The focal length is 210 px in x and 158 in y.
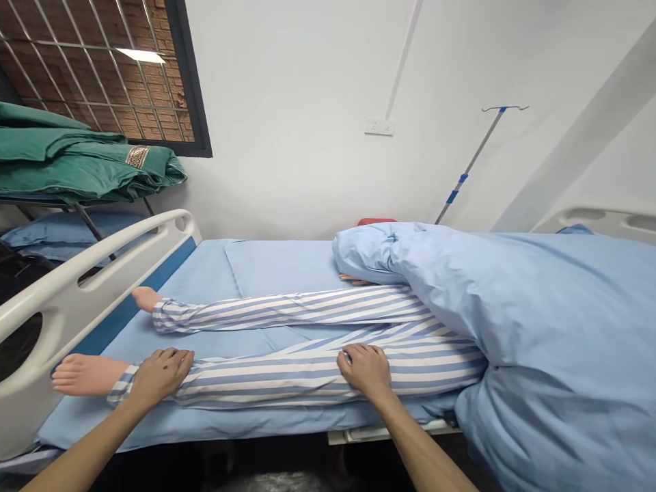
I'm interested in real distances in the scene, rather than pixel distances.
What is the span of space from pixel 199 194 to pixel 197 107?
0.596 metres

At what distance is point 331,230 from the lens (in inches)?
59.16

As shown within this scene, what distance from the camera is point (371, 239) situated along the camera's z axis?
2.400 ft

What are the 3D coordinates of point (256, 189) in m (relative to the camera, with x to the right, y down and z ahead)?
(-0.436, -0.450, 1.248)

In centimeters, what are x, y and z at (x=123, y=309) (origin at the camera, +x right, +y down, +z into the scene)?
(-56.6, 23.2, 54.0)

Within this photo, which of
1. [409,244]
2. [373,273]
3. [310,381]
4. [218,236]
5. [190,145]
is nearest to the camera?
[310,381]

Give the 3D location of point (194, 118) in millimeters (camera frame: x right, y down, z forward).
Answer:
(-714, -902, 1073)

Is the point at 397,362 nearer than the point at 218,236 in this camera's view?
Yes

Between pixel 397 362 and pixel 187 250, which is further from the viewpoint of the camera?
pixel 187 250

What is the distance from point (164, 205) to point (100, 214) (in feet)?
1.102

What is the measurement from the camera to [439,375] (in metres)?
0.466

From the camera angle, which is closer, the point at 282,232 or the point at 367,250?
the point at 367,250

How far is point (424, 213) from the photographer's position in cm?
170.4

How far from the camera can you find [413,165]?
145.0 cm

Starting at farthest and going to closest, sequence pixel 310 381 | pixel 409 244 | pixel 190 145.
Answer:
pixel 190 145, pixel 409 244, pixel 310 381

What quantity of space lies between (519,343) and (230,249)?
40.11 inches

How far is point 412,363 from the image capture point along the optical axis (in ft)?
1.544

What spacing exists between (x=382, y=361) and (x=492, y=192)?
1.403 m

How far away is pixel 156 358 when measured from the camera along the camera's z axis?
1.326 feet

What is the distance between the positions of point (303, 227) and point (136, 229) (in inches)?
36.79

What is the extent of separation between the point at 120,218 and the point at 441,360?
1.746m

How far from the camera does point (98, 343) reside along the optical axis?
477mm

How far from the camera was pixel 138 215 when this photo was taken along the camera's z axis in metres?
1.205
